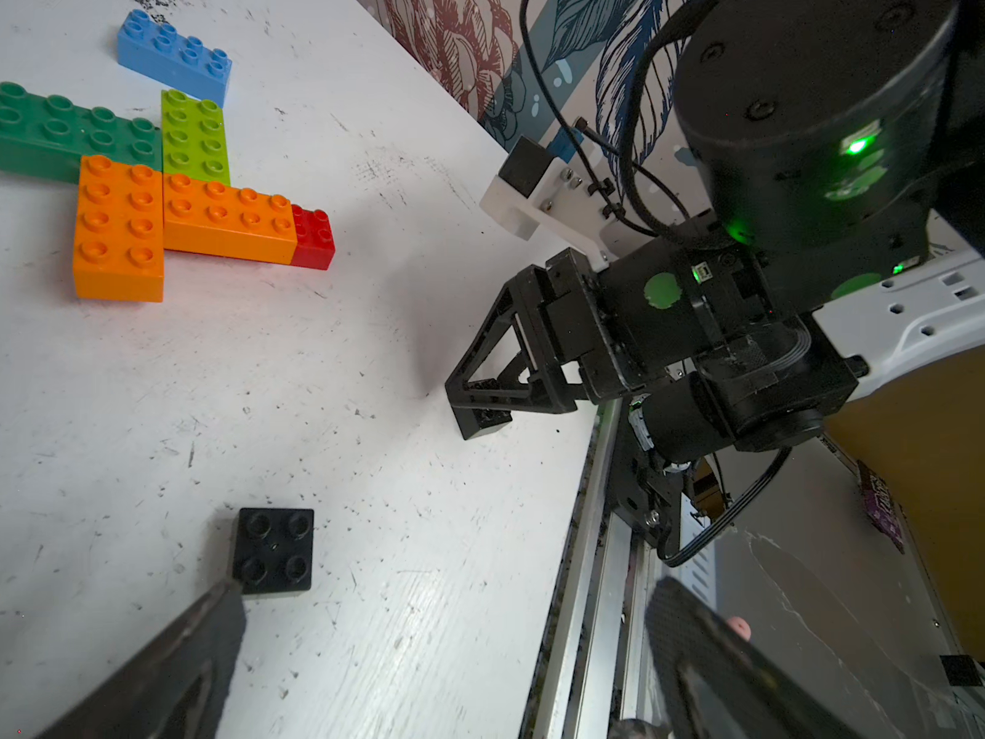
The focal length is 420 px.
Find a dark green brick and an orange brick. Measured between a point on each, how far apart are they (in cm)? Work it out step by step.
Dark green brick: pixel (38, 132), depth ≈ 19.1 cm
Orange brick: pixel (120, 193), depth ≈ 19.7 cm
Offset across the image ≈ 4.2 cm
Depth offset = 19.7 - 19.1 = 0.6 cm
Total distance = √(offset across the image² + depth offset²) = √(4.2² + 0.6²) = 4.2 cm
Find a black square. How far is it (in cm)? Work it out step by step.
Position in the image: (272, 537)
Opposite edges: (234, 551), (312, 552)
Size in the image = √((312 - 234)² + (552 - 551)²) = 78 px
True size ≈ 3.1 cm
Distance = focal length × true size / size in the image = 420 × 3.1 / 78 = 16.7 cm
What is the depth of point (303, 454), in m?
0.220
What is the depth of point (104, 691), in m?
0.064
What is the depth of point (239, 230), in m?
0.222
